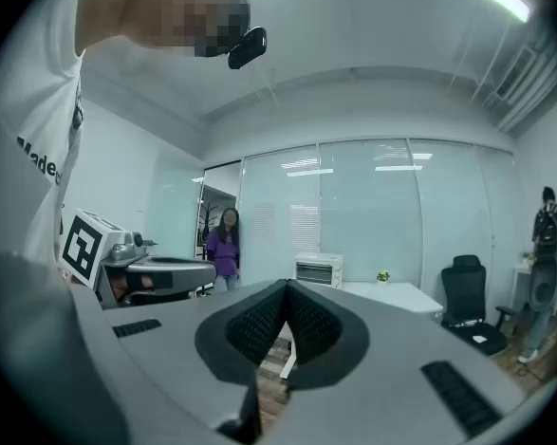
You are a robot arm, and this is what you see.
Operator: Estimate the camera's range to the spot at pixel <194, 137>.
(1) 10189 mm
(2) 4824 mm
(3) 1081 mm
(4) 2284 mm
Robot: 4
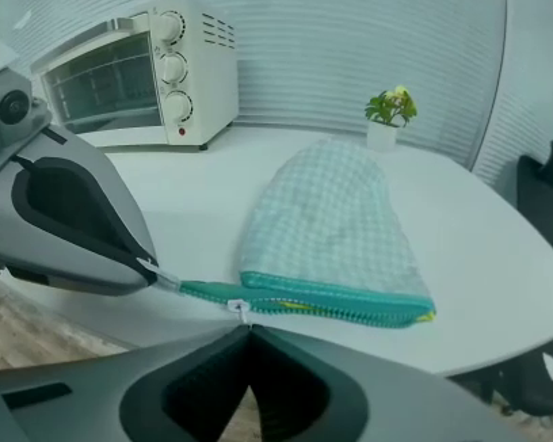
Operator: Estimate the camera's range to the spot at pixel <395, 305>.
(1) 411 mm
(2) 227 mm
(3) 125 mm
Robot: 3
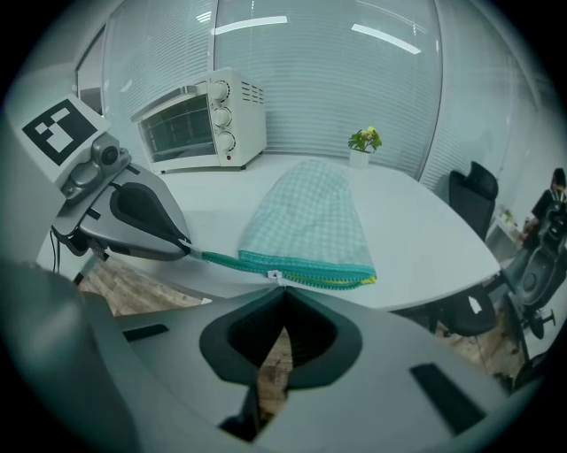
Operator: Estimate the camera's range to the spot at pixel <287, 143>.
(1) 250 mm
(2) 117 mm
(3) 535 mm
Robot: 3
